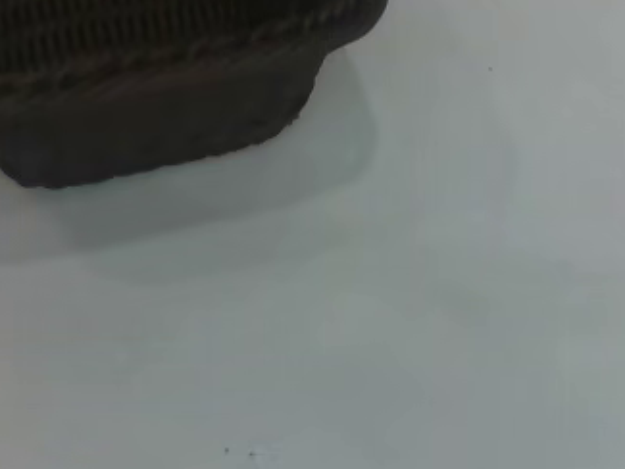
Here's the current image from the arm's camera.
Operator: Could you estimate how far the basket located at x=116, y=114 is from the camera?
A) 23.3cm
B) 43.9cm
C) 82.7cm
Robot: B)
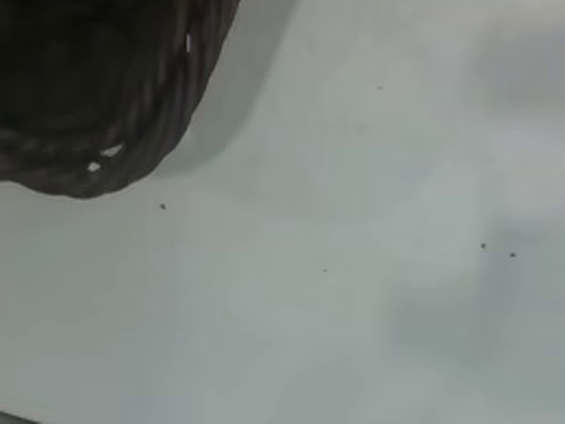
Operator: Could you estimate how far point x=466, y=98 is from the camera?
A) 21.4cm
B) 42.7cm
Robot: B)
